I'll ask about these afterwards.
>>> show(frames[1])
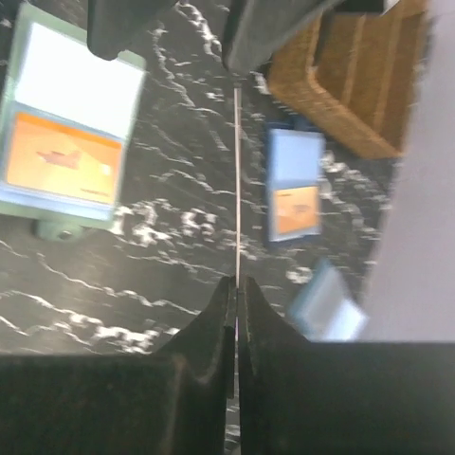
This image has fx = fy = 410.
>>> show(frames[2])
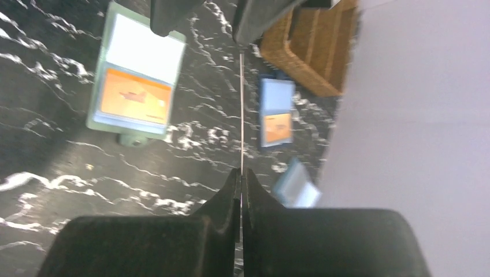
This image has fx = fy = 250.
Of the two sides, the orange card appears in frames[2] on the left.
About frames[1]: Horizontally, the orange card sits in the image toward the left.
